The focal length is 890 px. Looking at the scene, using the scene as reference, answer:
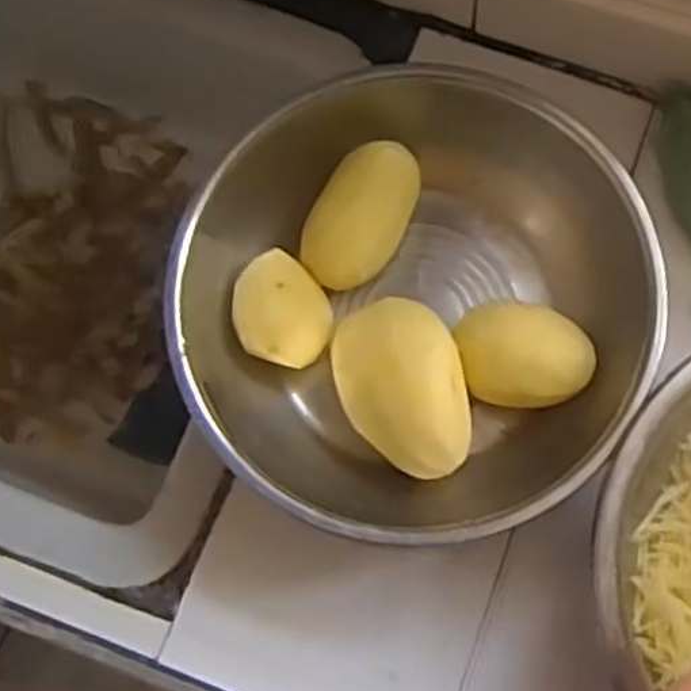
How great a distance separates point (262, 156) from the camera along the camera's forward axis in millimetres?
530

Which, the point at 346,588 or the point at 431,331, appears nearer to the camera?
the point at 431,331

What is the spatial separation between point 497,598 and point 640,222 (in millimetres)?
233

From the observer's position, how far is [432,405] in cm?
49.4

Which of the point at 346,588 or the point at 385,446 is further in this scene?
the point at 346,588

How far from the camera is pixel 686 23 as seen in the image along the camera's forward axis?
0.475 m

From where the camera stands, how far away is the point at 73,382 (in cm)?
75.3

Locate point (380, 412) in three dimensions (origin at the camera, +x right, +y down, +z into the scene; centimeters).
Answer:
(2.1, 3.7, 50.5)

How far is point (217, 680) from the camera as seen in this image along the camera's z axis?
0.547 m

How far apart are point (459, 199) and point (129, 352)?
0.315 metres

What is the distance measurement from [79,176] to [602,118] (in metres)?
0.465

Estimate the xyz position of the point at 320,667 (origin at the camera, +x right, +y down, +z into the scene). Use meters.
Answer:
(-0.013, 0.197, 0.562)

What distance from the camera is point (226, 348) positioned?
542mm

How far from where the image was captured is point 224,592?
21.72 inches

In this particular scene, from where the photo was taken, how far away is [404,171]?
1.778ft

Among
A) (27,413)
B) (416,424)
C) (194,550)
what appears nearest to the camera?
(416,424)

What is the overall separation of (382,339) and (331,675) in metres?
0.215

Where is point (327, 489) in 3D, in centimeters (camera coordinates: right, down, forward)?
(-0.8, 8.0, 50.7)

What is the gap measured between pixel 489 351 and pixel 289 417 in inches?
5.25

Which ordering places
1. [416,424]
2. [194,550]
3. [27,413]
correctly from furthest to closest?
[27,413]
[194,550]
[416,424]

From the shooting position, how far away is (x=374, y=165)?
1.743 ft

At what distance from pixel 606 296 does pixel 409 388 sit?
0.415 ft
